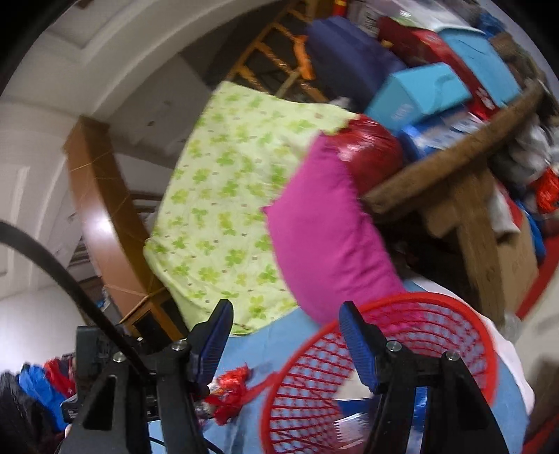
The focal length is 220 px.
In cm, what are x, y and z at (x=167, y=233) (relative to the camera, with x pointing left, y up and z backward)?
(76.9, 8.0, -128.2)

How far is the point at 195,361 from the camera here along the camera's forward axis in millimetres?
72

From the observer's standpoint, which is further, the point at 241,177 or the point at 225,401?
the point at 241,177

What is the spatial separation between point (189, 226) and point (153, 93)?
81.97 inches

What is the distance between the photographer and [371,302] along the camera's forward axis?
10.49 inches

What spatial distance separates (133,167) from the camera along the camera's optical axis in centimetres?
250.1

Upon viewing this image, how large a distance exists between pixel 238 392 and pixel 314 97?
153.1 cm

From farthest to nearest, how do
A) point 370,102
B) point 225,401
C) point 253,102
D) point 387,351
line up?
1. point 253,102
2. point 370,102
3. point 225,401
4. point 387,351

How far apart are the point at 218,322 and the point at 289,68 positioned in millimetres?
1635

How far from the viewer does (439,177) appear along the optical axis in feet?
1.02

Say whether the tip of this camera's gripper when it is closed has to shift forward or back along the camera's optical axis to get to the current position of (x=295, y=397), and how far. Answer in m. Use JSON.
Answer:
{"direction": "forward", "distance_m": 0.087}

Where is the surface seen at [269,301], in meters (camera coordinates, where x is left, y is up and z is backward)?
(0.067, -0.271, -1.015)

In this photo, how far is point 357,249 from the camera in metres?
0.32

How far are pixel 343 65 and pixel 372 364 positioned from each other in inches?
26.69

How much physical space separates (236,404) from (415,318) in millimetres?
414

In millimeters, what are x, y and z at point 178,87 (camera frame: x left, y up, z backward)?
(1365, 2045, -1977)

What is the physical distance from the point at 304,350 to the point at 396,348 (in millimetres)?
209

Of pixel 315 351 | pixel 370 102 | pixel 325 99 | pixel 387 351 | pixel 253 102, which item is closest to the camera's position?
pixel 387 351

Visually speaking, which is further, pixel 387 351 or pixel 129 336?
pixel 129 336

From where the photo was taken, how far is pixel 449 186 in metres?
0.34

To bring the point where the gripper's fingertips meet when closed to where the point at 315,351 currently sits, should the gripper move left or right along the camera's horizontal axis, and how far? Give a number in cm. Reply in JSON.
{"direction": "right", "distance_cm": 4.4}

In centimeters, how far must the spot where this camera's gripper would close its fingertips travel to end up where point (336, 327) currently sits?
17.4

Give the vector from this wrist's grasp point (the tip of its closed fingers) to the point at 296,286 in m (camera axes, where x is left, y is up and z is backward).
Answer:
(-0.030, -0.062, -0.375)

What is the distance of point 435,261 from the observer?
65.6cm

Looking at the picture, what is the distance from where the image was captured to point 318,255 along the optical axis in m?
0.37

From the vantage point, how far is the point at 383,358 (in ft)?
0.24

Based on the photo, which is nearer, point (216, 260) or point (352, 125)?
point (352, 125)
